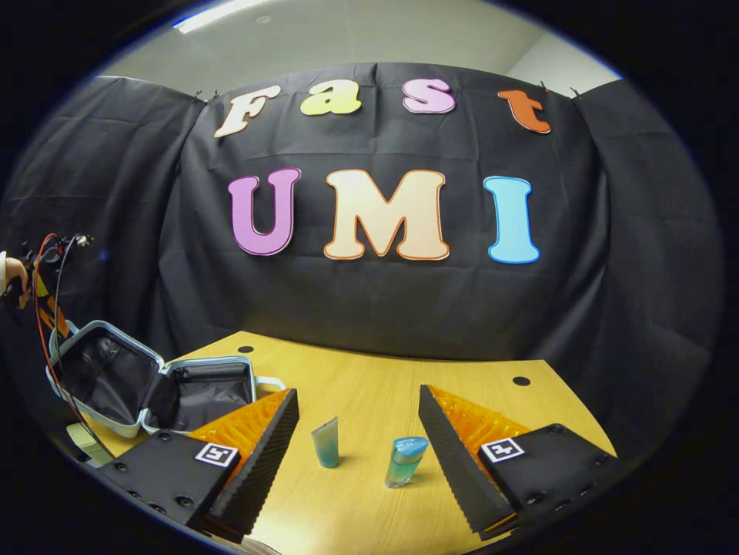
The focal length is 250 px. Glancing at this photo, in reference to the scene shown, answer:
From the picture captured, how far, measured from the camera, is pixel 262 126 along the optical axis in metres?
0.70

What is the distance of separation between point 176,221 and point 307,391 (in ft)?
2.97

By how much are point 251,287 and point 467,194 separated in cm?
76.0

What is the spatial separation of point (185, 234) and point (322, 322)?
0.68 meters

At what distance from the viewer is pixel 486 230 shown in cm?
64.8

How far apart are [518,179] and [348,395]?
856mm

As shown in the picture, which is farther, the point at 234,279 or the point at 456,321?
the point at 234,279

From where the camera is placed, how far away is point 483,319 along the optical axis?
2.145 ft

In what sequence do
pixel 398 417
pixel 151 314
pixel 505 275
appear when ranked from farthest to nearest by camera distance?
1. pixel 151 314
2. pixel 505 275
3. pixel 398 417

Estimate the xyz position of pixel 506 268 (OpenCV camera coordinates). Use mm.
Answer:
(397, -32, 636)

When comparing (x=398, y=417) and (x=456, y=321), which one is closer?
(x=398, y=417)

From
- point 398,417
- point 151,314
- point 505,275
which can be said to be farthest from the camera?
point 151,314

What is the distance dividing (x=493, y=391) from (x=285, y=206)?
2.686ft

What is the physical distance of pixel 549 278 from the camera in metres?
0.62

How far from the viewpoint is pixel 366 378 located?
1.920 ft

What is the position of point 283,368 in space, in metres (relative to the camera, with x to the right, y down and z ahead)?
(-0.234, 0.281, 0.602)

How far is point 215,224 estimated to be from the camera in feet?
2.41

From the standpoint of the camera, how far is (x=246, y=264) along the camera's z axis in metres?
0.73

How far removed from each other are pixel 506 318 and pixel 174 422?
2.929 feet

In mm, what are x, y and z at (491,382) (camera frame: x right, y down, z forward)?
(333, 315, 548)

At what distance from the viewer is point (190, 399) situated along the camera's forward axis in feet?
1.23

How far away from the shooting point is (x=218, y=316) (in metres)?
0.80

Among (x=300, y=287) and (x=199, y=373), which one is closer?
(x=199, y=373)
